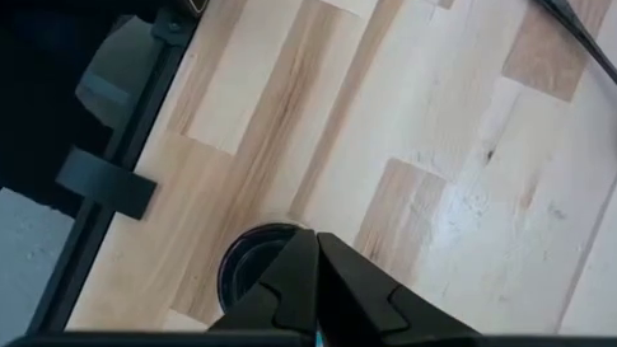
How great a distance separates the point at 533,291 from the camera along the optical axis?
0.257 metres

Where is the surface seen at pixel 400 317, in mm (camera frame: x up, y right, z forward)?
(-22, 14, 63)

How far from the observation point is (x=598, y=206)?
26.3 centimetres

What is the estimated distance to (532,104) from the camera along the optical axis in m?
0.265

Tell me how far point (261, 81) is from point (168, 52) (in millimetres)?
61

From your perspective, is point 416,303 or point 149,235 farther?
point 149,235

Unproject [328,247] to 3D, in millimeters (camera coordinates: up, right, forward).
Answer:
(-17, 4, 93)

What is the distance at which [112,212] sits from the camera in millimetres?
246

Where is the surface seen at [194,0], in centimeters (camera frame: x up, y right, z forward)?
(9.8, -6.5, 23.1)

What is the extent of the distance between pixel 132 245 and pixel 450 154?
203 millimetres

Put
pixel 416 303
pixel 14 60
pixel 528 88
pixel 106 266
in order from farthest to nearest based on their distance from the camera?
pixel 14 60, pixel 528 88, pixel 106 266, pixel 416 303

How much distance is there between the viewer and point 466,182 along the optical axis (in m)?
0.259

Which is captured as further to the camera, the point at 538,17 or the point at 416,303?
the point at 538,17

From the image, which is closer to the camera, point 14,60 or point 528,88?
point 528,88

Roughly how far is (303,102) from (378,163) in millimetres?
59

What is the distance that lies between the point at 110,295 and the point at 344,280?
0.711ft

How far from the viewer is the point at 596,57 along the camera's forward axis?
26.4 cm

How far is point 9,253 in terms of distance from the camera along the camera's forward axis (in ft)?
2.976

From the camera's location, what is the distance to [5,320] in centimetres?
90.3

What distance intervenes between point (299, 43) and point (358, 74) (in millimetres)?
41

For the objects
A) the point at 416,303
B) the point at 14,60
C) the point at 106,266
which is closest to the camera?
the point at 416,303

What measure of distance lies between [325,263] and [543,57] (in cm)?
24.7

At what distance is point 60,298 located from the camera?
240mm
